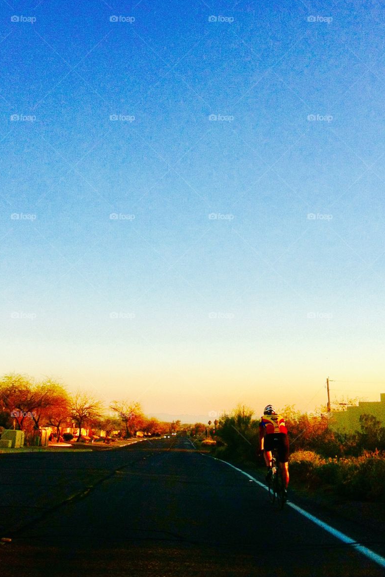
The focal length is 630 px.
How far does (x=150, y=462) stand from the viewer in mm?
33127

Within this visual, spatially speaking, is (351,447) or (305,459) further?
(351,447)

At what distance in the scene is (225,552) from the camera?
26.0ft

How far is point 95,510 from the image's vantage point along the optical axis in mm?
11827

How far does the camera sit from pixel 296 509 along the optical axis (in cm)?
1277

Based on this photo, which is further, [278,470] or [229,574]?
[278,470]

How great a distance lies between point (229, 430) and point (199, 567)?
50001 mm

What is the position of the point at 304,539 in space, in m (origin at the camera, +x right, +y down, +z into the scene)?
(1.59, 3.57, 8.99)

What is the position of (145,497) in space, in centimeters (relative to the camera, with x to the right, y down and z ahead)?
(-108, 480, 1447)

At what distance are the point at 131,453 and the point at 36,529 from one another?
3931 cm

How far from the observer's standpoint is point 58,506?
12.2 m

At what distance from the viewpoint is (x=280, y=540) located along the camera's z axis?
885 centimetres

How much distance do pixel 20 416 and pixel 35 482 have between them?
54951mm

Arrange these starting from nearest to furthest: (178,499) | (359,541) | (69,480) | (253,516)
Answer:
(359,541) → (253,516) → (178,499) → (69,480)

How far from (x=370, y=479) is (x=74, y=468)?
45.8 ft

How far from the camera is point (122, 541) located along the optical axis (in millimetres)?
8507

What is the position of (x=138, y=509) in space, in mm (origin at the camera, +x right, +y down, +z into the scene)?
(-1039, 4258, 12157)

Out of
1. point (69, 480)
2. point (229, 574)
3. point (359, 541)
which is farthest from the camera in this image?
point (69, 480)

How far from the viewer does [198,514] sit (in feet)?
38.2

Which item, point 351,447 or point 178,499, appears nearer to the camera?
point 178,499

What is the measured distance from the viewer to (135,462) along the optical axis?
32930 mm

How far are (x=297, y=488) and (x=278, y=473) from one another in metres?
5.91

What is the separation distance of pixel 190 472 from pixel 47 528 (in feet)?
55.1
